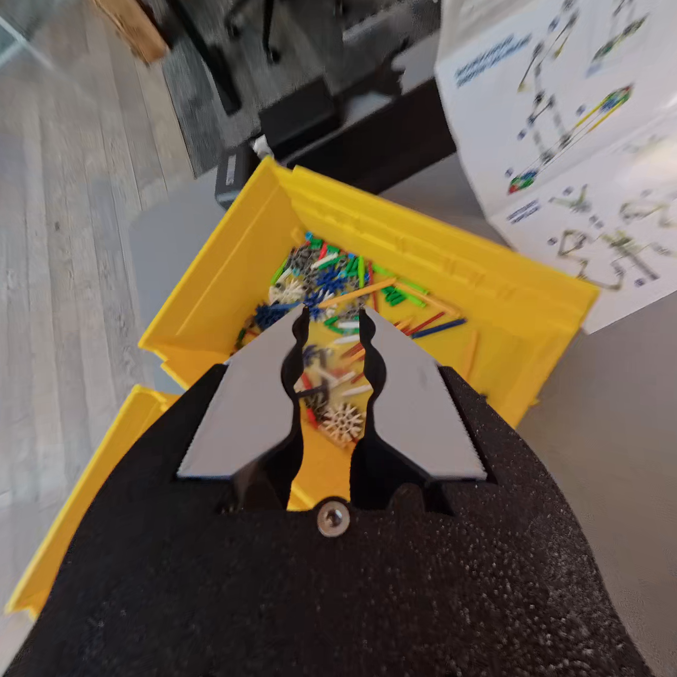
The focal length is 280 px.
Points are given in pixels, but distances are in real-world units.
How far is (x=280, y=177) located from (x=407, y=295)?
0.170 metres

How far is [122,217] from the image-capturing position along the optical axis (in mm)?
1500

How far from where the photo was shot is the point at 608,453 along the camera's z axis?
230mm

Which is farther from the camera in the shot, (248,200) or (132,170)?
(132,170)

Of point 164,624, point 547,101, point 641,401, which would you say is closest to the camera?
point 164,624

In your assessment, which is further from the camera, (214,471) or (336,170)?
(336,170)

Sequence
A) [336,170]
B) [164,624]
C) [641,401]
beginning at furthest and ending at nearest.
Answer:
1. [336,170]
2. [641,401]
3. [164,624]

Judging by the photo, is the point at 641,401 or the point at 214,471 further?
the point at 641,401

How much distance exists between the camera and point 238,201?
0.261 m

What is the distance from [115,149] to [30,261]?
0.818 m

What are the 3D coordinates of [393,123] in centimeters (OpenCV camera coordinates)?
(6.9, -26.9, 35.5)

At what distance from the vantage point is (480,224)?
299 mm

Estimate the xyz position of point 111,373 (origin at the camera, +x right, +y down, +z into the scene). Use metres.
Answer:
(-1.037, 0.159, 1.300)

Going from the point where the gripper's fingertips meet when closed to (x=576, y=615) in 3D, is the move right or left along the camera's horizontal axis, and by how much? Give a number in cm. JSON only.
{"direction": "right", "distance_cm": 3.6}

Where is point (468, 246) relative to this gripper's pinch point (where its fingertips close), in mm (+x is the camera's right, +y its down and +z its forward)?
(92, -50, 48)

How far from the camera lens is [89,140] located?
5.752 feet

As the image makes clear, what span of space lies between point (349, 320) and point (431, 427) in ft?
0.759

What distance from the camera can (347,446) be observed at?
280mm

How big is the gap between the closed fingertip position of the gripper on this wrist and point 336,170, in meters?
0.292

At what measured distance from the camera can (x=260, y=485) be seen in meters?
0.063

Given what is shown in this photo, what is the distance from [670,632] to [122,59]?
3086 millimetres

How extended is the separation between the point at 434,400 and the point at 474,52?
316 mm

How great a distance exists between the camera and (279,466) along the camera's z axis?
2.72 inches

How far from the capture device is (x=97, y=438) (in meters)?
1.251

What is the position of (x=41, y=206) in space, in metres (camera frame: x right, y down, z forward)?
(-1.818, -0.809, 1.740)

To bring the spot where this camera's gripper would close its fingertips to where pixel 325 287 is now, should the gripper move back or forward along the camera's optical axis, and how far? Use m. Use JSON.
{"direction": "forward", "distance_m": 0.169}

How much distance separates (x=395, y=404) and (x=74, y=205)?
2340 millimetres
